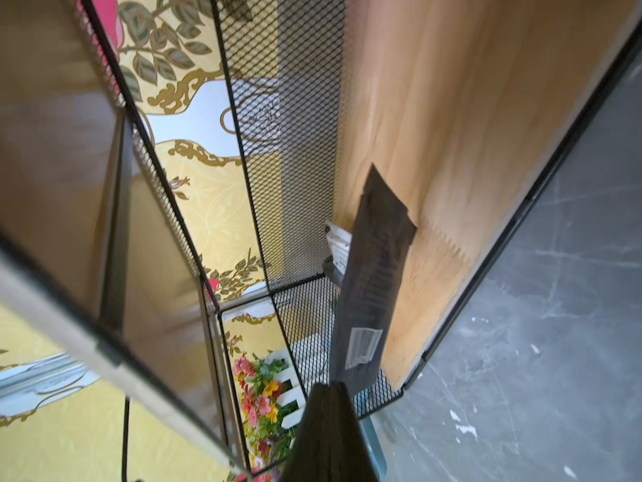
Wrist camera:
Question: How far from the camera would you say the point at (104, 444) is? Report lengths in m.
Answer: 0.612 metres

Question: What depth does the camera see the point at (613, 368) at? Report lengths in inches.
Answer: 4.1 inches

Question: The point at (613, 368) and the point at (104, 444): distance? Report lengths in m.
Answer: 0.876 metres

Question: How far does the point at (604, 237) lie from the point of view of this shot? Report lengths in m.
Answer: 0.098 metres

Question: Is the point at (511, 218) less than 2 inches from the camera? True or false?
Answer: false

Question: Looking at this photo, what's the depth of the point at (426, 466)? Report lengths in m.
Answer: 0.271 metres

